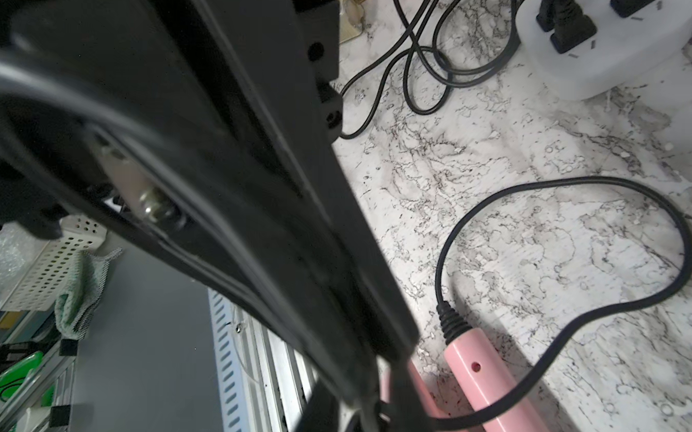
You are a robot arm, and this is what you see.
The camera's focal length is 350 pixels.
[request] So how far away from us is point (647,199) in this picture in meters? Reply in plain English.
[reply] 0.219 m or so.
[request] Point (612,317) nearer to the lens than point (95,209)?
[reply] No.
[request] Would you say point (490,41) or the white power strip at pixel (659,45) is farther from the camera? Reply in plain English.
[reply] My answer is point (490,41).
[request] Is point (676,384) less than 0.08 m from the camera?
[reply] No.
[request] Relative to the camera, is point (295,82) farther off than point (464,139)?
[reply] No.
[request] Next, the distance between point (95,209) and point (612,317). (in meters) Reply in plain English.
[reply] About 0.271 m.
